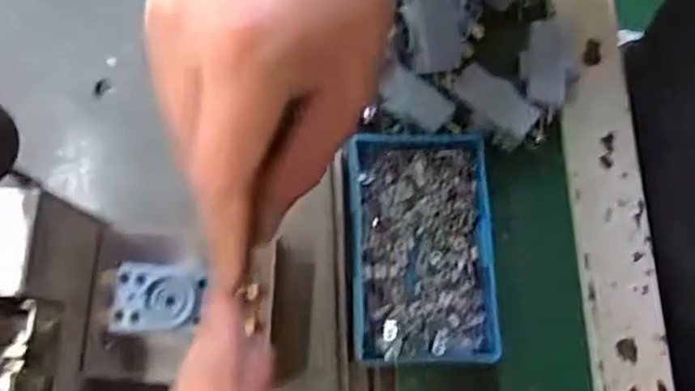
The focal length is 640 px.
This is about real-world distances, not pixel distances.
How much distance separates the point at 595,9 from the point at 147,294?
0.29m

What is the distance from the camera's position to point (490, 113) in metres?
0.34

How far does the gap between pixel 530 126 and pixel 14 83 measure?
0.892ft

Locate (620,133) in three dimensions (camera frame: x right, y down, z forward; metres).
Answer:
(0.152, -0.034, 0.354)

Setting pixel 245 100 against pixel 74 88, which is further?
pixel 74 88

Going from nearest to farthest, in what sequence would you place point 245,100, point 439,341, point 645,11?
1. point 245,100
2. point 439,341
3. point 645,11

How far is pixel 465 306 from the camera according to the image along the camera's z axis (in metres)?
0.33

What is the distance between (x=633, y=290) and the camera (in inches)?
13.17

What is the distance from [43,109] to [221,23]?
197mm

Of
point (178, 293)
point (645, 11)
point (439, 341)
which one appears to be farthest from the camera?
point (645, 11)

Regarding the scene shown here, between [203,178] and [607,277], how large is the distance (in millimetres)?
242

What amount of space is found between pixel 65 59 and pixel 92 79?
1.9 centimetres

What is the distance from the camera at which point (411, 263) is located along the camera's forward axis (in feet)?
1.10

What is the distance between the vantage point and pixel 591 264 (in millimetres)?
339

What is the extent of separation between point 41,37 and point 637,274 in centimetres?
34.0

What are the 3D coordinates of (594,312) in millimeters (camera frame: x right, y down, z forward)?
(129, 61, 333)

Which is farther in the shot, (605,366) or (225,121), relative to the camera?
(605,366)

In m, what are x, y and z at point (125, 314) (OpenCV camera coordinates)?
(-0.091, 0.049, 0.262)

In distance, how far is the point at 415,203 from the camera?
1.114 feet

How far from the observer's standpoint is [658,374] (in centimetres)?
32.3

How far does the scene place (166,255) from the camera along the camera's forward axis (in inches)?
11.36

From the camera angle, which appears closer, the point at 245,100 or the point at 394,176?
the point at 245,100

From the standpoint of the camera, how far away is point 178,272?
26.7 centimetres
